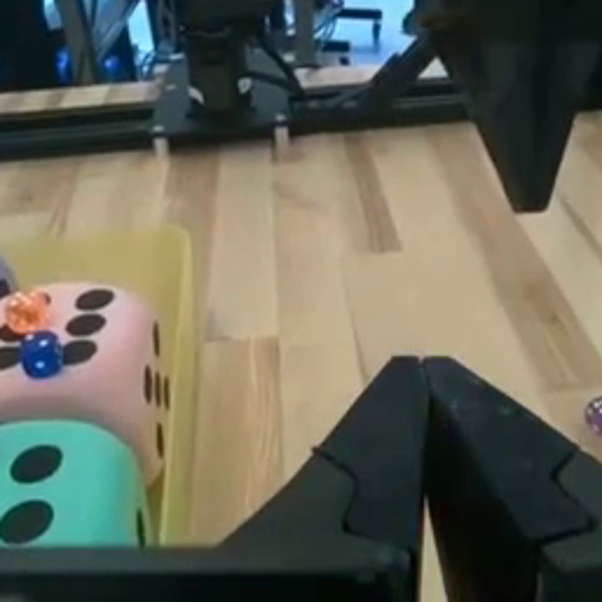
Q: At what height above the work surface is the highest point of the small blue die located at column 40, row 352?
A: 0.093 m
